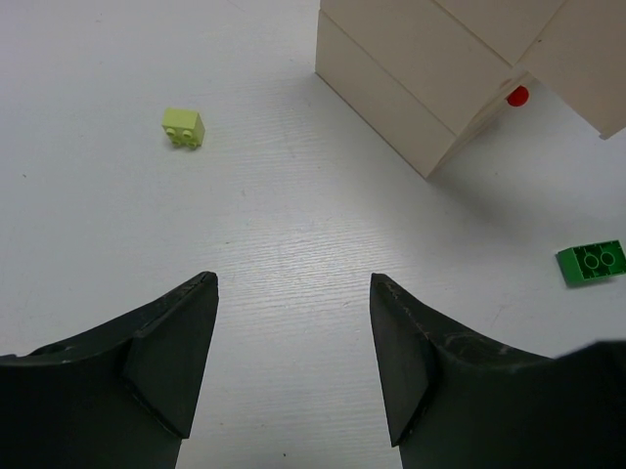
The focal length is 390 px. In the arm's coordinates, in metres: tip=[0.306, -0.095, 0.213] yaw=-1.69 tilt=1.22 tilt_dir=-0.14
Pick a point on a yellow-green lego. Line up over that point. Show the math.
Yellow-green lego: pixel (183, 127)
Spot straight below the gripper: (286, 332)
Offset right in the image ≈ -0.103 m
Offset up in the image ≈ 0.183 m
Image right, in the arm's axes = (cos(yaw), sin(yaw)) = (cos(-1.69), sin(-1.69)) = (-0.119, -0.993)
Image up, in the arm's axes = (-sin(yaw), cos(yaw)) = (0.993, -0.119)
Move = offset right × image right + offset up × image up = -0.103 × (-0.119, -0.993) + 0.183 × (0.993, -0.119) = (0.194, 0.081) m
Target = tip + move = (0.306, -0.095) + (0.194, 0.081) = (0.500, -0.014) m
Length of the move = √(0.194² + 0.081²) = 0.210 m
Lined up before the move (within 0.02 m)? 0.210 ≥ 0.02, so no
